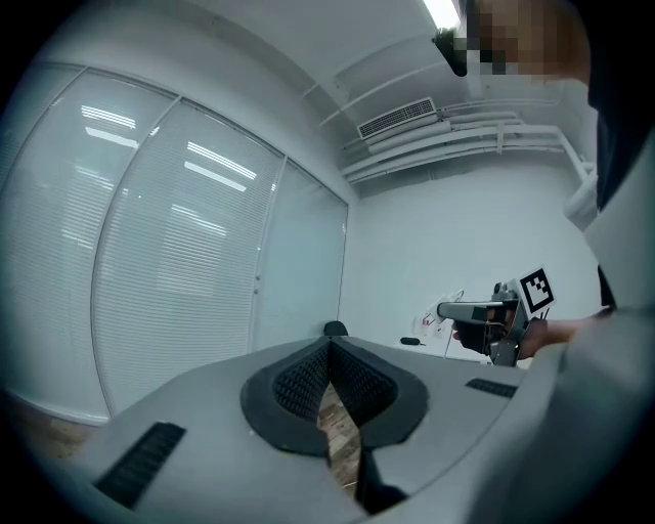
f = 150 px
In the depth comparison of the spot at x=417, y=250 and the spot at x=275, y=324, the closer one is the spot at x=275, y=324.
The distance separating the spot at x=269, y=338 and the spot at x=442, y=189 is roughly 2.49 metres.
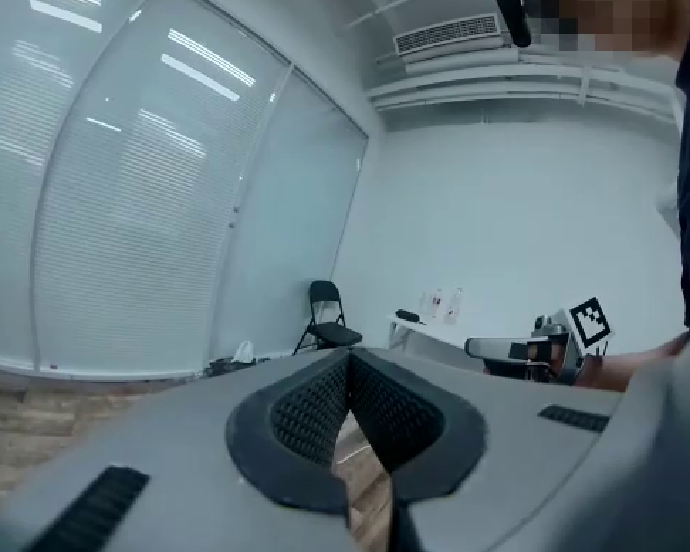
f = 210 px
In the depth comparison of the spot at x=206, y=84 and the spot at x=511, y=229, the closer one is the spot at x=206, y=84.
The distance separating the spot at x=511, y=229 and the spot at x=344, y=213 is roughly 1.50 metres.
